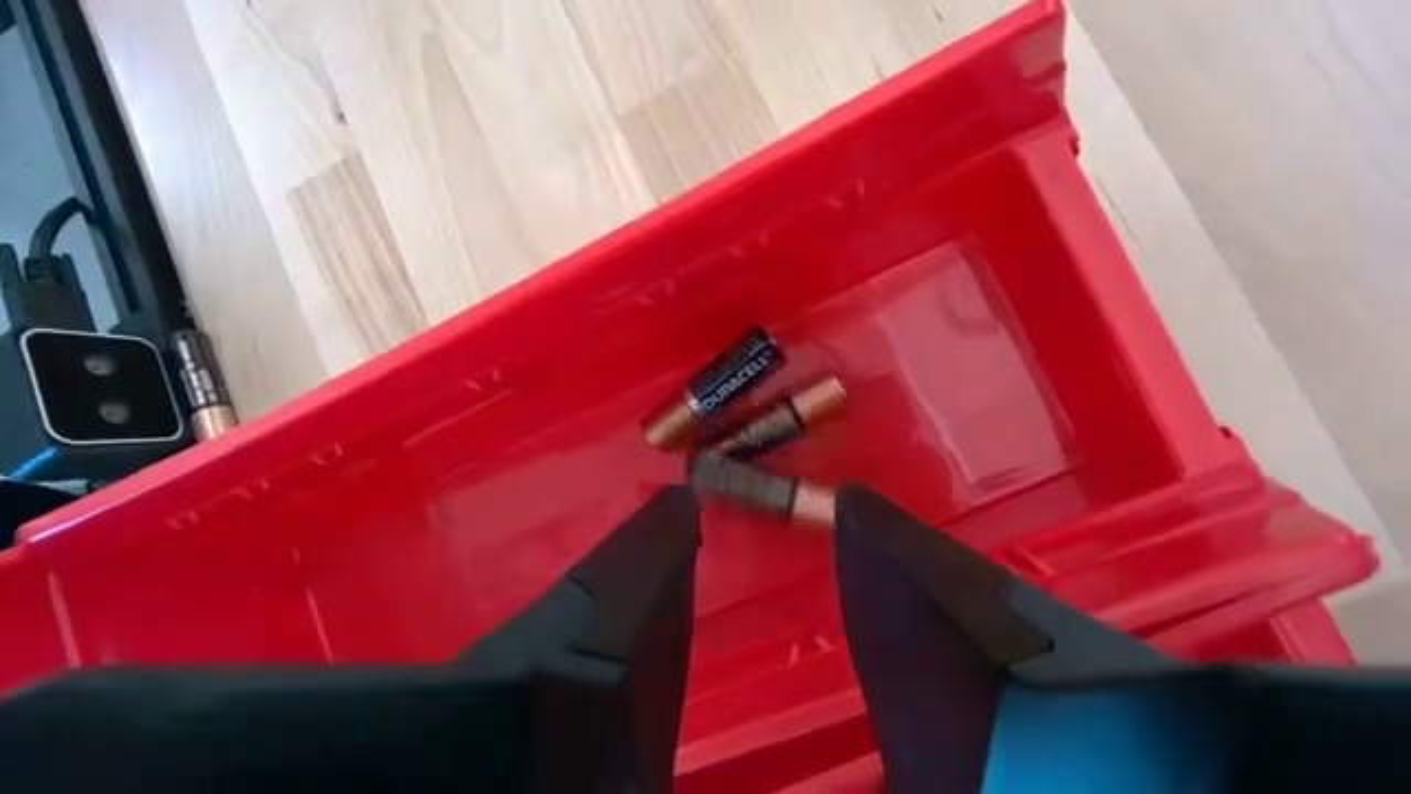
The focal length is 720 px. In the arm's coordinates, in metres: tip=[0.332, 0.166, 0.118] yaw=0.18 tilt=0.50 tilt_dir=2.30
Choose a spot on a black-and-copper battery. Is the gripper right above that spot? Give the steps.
Black-and-copper battery: at (752, 360)
Where the gripper would land: (843, 480)
Gap right in the picture ≈ -0.026 m
Gap up in the picture ≈ 0.037 m
Picture right, in the arm's axes = (cos(yaw), sin(yaw)) = (cos(0.18), sin(0.18)) = (0.984, 0.179)
Picture up, in the arm's axes = (-sin(yaw), cos(yaw)) = (-0.179, 0.984)
Move = gap right × picture right + gap up × picture up = -0.026 × (0.984, 0.179) + 0.037 × (-0.179, 0.984) = (-0.032, 0.032) m
New position = tip + move = (0.332, 0.166) + (-0.032, 0.032) = (0.300, 0.198) m
Length of the move = √((-0.032)² + 0.032²) = 0.045 m
Lined up (within 0.02 m)? 0.045 ≥ 0.02, so no
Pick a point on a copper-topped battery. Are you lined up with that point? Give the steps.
Copper-topped battery: at (785, 417)
Where the gripper would land: (843, 480)
Gap right in the picture ≈ -0.017 m
Gap up in the picture ≈ 0.019 m
Picture right, in the arm's axes = (cos(yaw), sin(yaw)) = (cos(0.18), sin(0.18)) = (0.984, 0.179)
Picture up, in the arm's axes = (-sin(yaw), cos(yaw)) = (-0.179, 0.984)
Move = gap right × picture right + gap up × picture up = -0.017 × (0.984, 0.179) + 0.019 × (-0.179, 0.984) = (-0.020, 0.016) m
New position = tip + move = (0.332, 0.166) + (-0.020, 0.016) = (0.312, 0.182) m
Length of the move = √((-0.020)² + 0.016²) = 0.026 m
Lined up (within 0.02 m)? 0.026 ≥ 0.02, so no
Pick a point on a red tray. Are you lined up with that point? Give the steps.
Red tray: at (345, 537)
Where the gripper would land: (843, 480)
Gap right in the picture ≈ -0.175 m
Gap up in the picture ≈ -0.022 m
Picture right, in the arm's axes = (cos(yaw), sin(yaw)) = (cos(0.18), sin(0.18)) = (0.984, 0.179)
Picture up, in the arm's axes = (-sin(yaw), cos(yaw)) = (-0.179, 0.984)
Move = gap right × picture right + gap up × picture up = -0.175 × (0.984, 0.179) + (-0.022) × (-0.179, 0.984) = (-0.168, -0.053) m
New position = tip + move = (0.332, 0.166) + (-0.168, -0.053) = (0.164, 0.113) m
Length of the move = √((-0.168)² + (-0.053)²) = 0.176 m
Lined up (within 0.02 m)? 0.176 ≥ 0.02, so no
